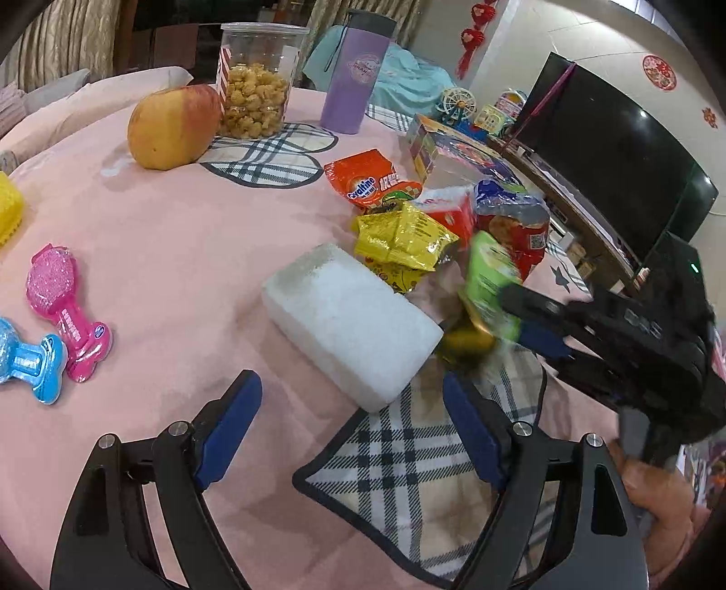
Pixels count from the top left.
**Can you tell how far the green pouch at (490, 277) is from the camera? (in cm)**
approx. 14.9 centimeters

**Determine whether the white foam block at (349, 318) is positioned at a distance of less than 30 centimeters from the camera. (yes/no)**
yes

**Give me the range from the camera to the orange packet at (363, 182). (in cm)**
approx. 19.7 centimeters

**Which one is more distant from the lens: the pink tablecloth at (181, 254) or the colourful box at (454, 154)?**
the colourful box

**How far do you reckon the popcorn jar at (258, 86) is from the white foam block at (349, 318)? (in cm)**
approx. 29.2 centimeters

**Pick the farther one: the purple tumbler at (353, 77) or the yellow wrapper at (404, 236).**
the purple tumbler

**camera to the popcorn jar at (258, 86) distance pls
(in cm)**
approx. 23.7 centimeters

